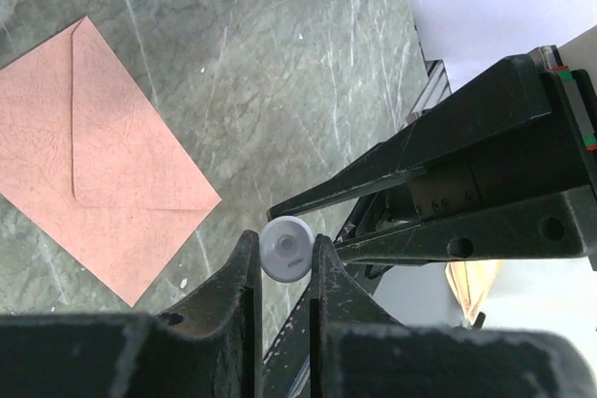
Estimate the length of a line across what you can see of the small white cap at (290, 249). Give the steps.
Physical span ≈ 1.6 cm
Opposite edges: (259, 249), (312, 249)
Span in pixels = 312 - 259 = 53 px
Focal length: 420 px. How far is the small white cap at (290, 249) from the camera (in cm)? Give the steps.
Distance = focal length · physical span / span in pixels = 420 · 1.6 / 53 = 12.7 cm
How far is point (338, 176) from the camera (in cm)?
17.9
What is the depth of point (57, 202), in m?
0.257
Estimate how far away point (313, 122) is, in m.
0.458
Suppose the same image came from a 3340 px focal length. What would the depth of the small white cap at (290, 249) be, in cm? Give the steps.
Distance = focal length · physical span / span in pixels = 3340 · 1.6 / 53 = 100.8 cm
